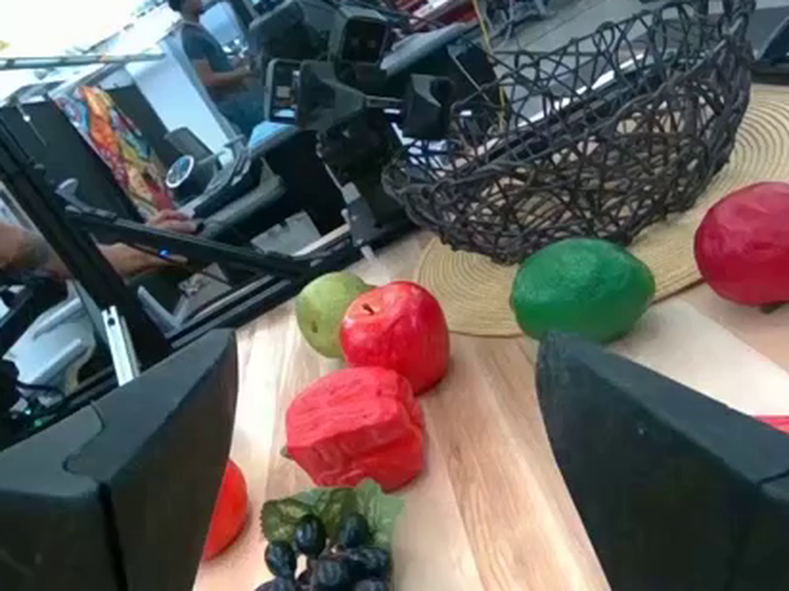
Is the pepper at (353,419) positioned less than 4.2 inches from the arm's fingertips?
No.
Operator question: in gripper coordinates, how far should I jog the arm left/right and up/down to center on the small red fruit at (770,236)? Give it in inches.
Right by 8.1 inches, down by 1.7 inches.
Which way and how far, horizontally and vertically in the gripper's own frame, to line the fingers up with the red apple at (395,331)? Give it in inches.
Right by 1.2 inches, down by 5.3 inches.
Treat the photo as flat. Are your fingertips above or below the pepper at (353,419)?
Above.
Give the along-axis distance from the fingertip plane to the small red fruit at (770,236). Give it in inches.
7.4 inches.
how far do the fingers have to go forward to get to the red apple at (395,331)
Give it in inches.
10.3 inches.
